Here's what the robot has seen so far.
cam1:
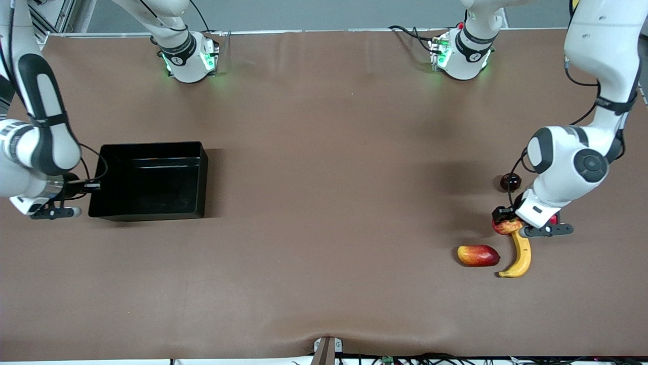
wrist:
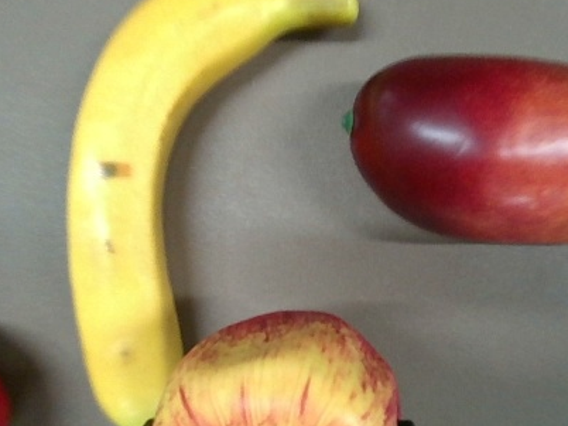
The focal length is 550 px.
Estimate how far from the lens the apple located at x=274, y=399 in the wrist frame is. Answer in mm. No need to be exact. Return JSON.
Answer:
{"result_mm": 121}
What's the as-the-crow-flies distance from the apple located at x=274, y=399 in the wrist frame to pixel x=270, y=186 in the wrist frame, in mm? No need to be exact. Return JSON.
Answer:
{"result_mm": 122}
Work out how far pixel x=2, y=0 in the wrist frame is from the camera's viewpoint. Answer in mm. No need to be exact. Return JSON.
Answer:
{"result_mm": 238}
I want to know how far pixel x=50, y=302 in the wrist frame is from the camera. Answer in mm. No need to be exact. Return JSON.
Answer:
{"result_mm": 234}
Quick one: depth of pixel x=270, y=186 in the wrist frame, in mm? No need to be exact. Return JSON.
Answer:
{"result_mm": 231}
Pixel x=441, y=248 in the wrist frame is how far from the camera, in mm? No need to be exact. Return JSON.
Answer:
{"result_mm": 226}
